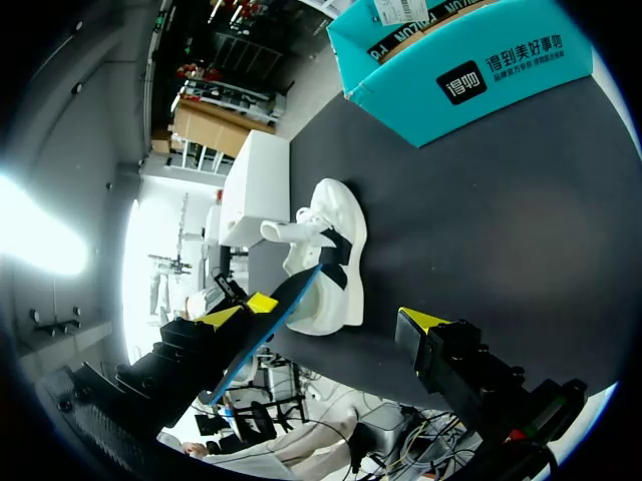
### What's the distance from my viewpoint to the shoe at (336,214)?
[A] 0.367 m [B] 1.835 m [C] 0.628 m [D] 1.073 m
[A] 0.367 m

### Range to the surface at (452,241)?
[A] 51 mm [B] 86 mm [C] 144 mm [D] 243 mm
[D] 243 mm

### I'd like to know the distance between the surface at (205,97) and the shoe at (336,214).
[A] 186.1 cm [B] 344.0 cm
[B] 344.0 cm

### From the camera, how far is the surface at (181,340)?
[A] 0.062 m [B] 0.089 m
[A] 0.062 m

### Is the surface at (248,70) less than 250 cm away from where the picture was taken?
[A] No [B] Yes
[A] No

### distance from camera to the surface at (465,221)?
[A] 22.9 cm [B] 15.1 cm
[A] 22.9 cm

